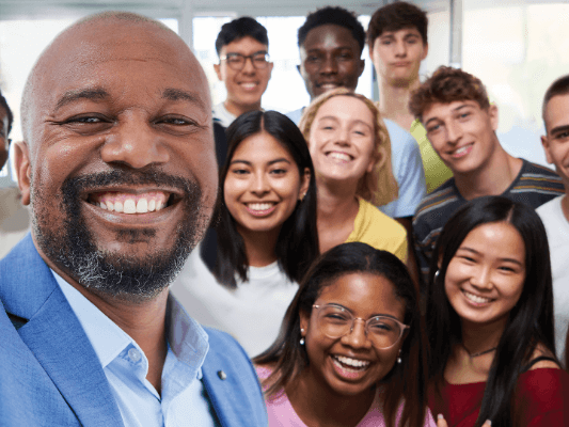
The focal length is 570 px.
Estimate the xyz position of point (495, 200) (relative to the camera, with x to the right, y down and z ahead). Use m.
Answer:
(0.75, -0.05, 2.02)

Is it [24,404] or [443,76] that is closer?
[24,404]

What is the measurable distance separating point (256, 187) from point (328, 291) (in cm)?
48

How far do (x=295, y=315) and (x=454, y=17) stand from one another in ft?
5.12

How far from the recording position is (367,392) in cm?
182

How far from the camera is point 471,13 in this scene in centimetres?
259

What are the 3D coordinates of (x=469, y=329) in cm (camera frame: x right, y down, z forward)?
(65, 41, 199)

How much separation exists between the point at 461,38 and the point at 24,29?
1.85 meters

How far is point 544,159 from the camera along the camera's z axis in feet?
8.20

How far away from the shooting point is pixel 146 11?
7.59 ft

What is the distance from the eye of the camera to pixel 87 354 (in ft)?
2.55

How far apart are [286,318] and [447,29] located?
152 cm

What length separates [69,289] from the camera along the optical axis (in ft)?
2.79

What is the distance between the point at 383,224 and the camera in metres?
2.27

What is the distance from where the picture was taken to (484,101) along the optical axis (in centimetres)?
235

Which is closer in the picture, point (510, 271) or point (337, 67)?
point (510, 271)

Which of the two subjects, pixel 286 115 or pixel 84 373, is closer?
pixel 84 373

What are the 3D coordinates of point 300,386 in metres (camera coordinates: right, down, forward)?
(0.05, 0.56, 1.83)

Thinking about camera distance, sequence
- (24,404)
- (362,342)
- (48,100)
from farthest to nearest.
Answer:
1. (362,342)
2. (48,100)
3. (24,404)

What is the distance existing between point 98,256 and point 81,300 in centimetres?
7

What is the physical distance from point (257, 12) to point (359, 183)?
0.84 m

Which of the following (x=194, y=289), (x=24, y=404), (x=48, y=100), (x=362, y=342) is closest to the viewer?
(x=24, y=404)

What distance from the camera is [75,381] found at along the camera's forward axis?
0.75 metres
